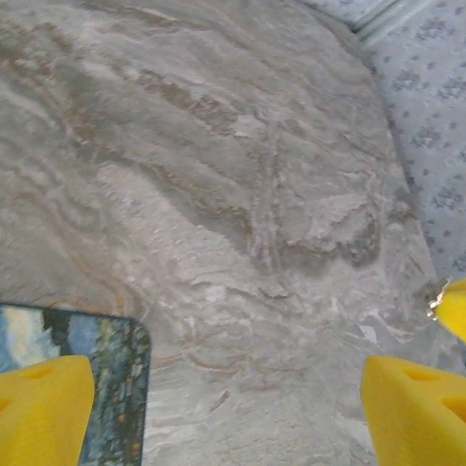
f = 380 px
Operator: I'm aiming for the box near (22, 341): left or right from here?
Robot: Left.
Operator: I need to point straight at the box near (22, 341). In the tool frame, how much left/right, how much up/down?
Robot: Left: 9.9 cm, down: 5.6 cm.
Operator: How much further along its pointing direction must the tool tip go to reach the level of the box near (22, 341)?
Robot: 7.4 cm.
